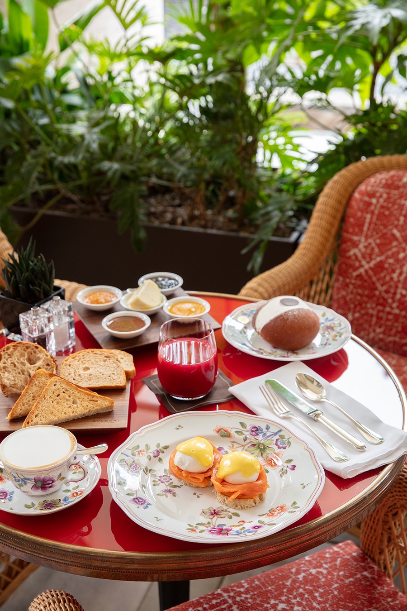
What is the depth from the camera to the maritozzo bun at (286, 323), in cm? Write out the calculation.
Opposite edges: (252, 323), (319, 323)
Real size across the line of sight: about 15.2 cm
Size in the image = 319 - 252 = 67 px
Focal length: about 560 px
Distance from the camera = focal length * real size / size in the image = 560 * 15.2 / 67 = 127.0 cm
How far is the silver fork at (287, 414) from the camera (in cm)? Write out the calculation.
Opposite edges: (259, 386), (343, 462)
Real size across the line of sight: about 21.0 cm
Size in the image = sqrt((343 - 259)^2 + (462 - 386)^2) = 113 px
Distance from the camera = focal length * real size / size in the image = 560 * 21.0 / 113 = 104.1 cm
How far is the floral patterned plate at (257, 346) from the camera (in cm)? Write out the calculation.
Opposite edges: (221, 328), (351, 335)
Real size across the line of sight: about 30.9 cm
Size in the image = sqrt((351 - 221)^2 + (335 - 328)^2) = 130 px
Distance from the camera = focal length * real size / size in the image = 560 * 30.9 / 130 = 133.1 cm
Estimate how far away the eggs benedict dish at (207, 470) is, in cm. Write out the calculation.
Opposite edges: (203, 437), (184, 481)
Real size across the line of sight: about 7.4 cm
Size in the image = sqrt((203 - 184)^2 + (481 - 437)^2) = 48 px
Distance from the camera = focal length * real size / size in the image = 560 * 7.4 / 48 = 86.3 cm
